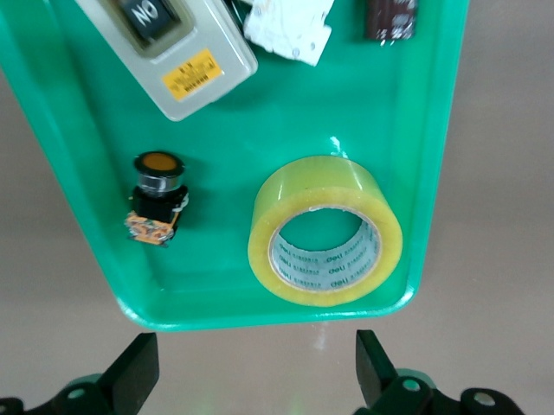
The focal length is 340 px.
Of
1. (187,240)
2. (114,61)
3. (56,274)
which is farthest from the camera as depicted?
(56,274)

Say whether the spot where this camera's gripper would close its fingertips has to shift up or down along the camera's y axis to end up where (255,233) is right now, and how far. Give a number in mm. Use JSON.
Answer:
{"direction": "up", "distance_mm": 47}

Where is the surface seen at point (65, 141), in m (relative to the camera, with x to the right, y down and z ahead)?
(-0.140, -0.046, 0.218)

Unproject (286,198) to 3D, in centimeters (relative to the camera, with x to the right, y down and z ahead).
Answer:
(0.4, -0.8, 22.0)

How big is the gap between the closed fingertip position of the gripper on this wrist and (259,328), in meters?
0.206

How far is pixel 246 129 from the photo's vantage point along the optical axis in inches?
9.47

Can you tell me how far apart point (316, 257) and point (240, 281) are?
7.8 centimetres

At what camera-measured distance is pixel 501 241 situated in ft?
0.987

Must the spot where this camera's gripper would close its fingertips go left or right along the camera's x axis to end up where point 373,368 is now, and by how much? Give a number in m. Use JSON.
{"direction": "right", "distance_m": 0.044}

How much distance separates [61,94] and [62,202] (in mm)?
100

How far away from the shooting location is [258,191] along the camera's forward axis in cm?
26.9

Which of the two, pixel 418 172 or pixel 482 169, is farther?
pixel 482 169

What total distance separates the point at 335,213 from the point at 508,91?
0.150m

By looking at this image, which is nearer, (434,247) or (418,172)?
(418,172)

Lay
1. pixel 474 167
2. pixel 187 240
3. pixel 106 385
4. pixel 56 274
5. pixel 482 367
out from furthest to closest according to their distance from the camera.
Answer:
pixel 482 367
pixel 56 274
pixel 187 240
pixel 474 167
pixel 106 385

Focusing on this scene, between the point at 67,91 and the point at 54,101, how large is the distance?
0.039 ft

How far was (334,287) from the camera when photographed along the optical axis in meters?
0.267

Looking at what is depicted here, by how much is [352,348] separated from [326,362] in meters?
0.038

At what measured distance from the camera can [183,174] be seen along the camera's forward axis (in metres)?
0.239

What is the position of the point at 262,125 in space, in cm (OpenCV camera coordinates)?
(-1.2, -6.1, 23.9)

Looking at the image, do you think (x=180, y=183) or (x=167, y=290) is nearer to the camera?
(x=180, y=183)

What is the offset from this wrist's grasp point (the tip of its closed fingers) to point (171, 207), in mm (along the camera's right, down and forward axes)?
(-68, -65, 79)

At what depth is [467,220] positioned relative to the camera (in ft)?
0.945

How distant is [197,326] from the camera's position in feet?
1.020

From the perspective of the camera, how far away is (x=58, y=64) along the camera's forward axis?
20.6 centimetres

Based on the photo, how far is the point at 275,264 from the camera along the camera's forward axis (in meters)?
0.252
